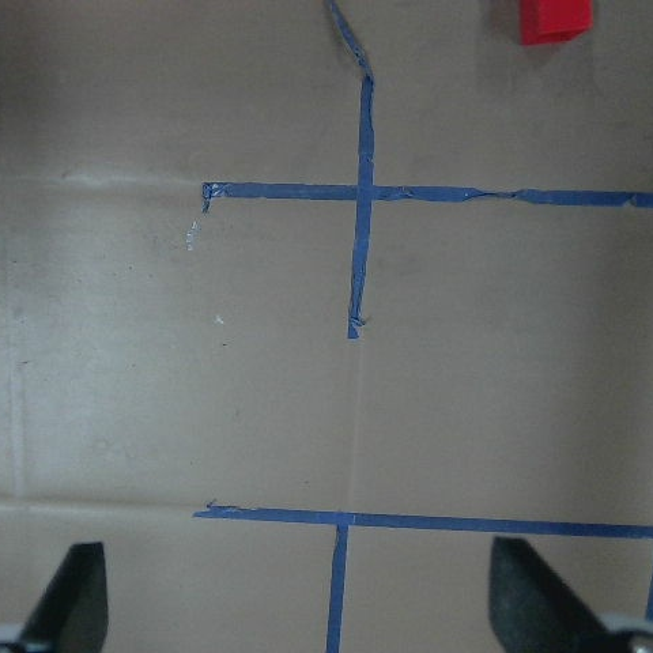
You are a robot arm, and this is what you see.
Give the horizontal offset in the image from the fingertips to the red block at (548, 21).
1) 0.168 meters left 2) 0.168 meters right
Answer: 2
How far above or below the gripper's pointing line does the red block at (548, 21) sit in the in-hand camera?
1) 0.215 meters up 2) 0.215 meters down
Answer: 1
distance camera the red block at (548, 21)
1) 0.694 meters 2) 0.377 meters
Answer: 2
